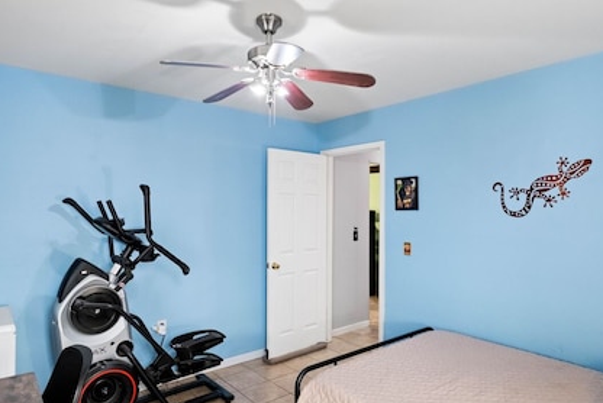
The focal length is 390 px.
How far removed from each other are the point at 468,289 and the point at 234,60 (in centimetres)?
249

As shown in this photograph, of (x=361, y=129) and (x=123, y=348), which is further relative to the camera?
(x=361, y=129)

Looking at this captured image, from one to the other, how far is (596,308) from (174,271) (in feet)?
10.3

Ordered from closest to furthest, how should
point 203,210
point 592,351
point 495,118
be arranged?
point 592,351, point 495,118, point 203,210

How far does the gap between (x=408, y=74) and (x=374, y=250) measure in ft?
12.9

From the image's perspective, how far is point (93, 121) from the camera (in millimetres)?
2993

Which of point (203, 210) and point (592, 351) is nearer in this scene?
point (592, 351)

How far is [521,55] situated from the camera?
2544 mm

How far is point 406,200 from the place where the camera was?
11.7 feet

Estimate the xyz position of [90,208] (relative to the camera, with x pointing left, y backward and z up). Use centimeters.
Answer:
(162, -295, -6)

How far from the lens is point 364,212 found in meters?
4.99

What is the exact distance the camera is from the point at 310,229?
4175mm

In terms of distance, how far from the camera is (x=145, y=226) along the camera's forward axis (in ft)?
9.56

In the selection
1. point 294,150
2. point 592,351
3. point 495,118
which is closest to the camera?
point 592,351

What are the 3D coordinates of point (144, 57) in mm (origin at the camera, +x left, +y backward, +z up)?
(1017, -2523, 927)

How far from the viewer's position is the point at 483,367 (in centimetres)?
238

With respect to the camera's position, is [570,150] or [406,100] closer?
[570,150]

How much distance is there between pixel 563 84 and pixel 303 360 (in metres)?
3.24

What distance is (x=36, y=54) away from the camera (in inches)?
97.3

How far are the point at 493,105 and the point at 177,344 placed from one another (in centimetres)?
308

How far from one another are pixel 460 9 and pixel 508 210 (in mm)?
1584

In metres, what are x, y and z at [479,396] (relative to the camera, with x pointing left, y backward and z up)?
(-0.94, -2.00, -1.04)

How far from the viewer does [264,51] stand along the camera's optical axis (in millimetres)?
1810
